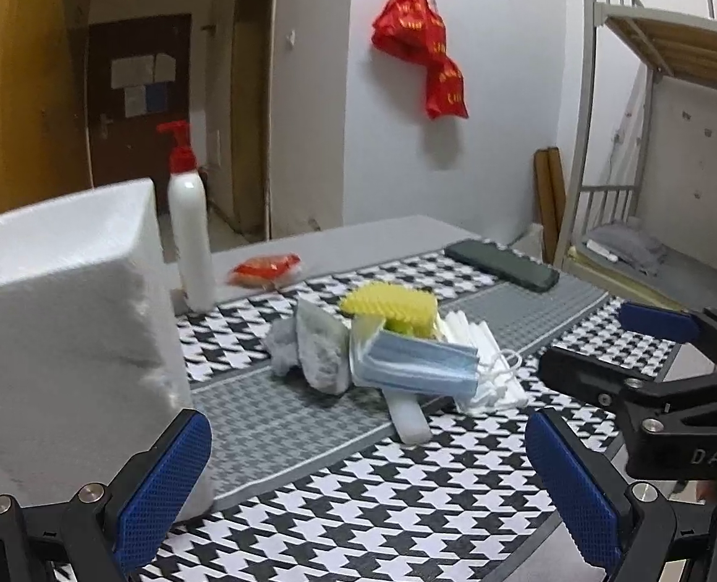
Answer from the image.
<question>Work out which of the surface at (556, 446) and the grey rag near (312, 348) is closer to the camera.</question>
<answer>the surface at (556, 446)</answer>
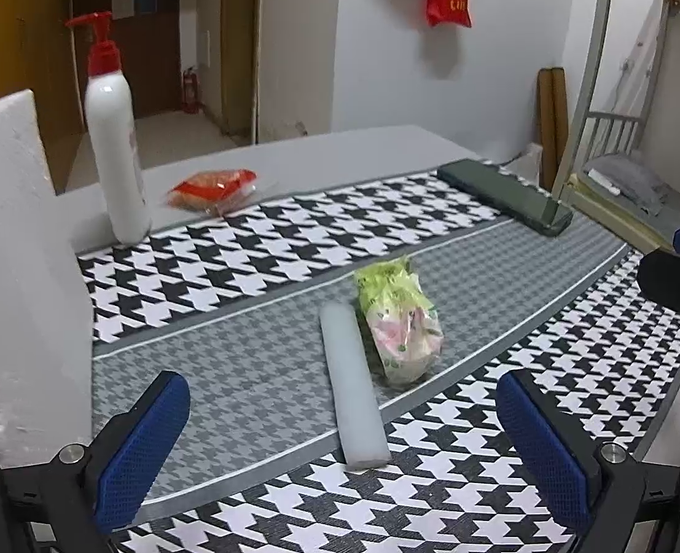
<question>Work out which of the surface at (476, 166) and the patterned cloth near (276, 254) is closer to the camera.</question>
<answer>the patterned cloth near (276, 254)</answer>
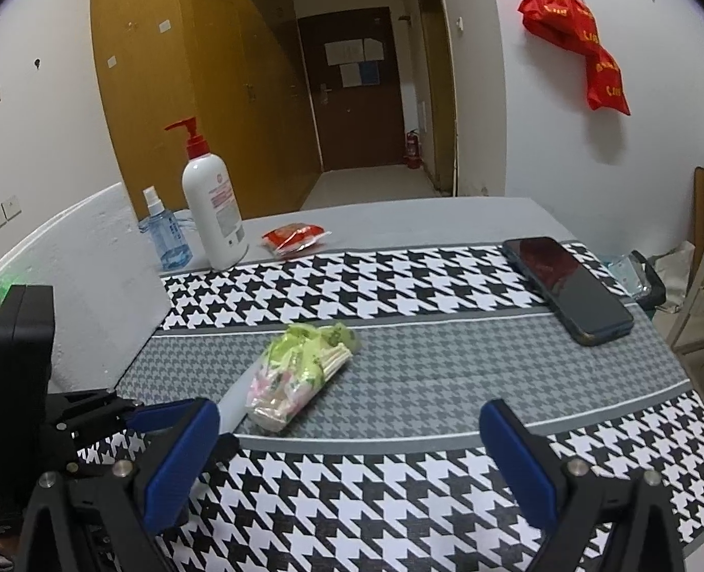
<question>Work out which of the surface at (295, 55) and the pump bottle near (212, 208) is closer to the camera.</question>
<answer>the pump bottle near (212, 208)</answer>
